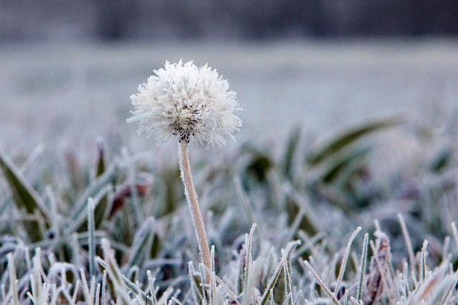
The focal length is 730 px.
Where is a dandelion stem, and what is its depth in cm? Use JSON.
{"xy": [195, 206], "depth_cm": 25.5}
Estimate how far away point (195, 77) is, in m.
0.246
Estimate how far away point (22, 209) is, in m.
0.357
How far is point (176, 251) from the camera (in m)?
0.345
